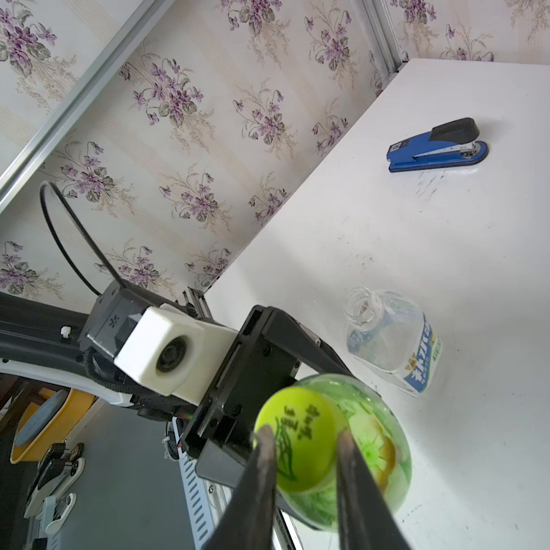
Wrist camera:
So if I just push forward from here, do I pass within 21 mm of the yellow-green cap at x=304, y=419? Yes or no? yes
